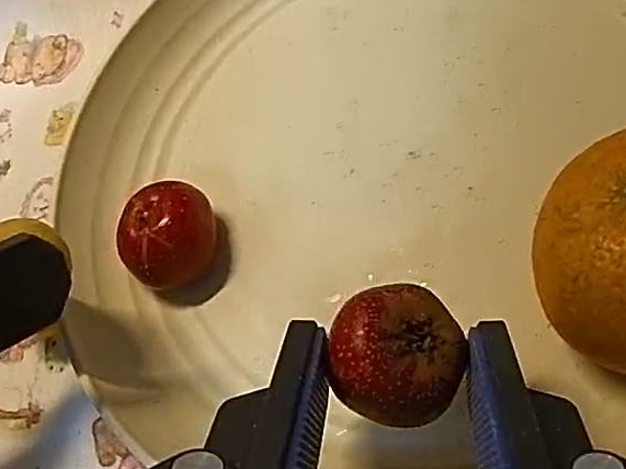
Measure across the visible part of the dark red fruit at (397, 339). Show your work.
Actual size ≈ 2.6 cm
Edge pixels: (397, 284), (397, 426)
Size in pixels = 426 - 284 = 142 px
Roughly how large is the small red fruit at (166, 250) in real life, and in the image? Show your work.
Actual size ≈ 2.7 cm
Edge pixels: (166, 180), (166, 288)
Size in pixels = 288 - 180 = 108 px
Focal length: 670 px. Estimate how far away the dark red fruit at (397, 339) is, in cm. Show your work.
Distance = focal length * actual size / size in pixels = 670 * 2.6 / 142 = 12.3 cm
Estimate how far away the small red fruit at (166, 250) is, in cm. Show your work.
Distance = focal length * actual size / size in pixels = 670 * 2.7 / 108 = 16.8 cm
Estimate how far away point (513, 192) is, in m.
0.160
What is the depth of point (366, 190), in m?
0.171
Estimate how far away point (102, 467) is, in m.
0.152
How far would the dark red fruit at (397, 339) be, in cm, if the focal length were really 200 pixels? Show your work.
Distance = focal length * actual size / size in pixels = 200 * 2.6 / 142 = 3.7 cm
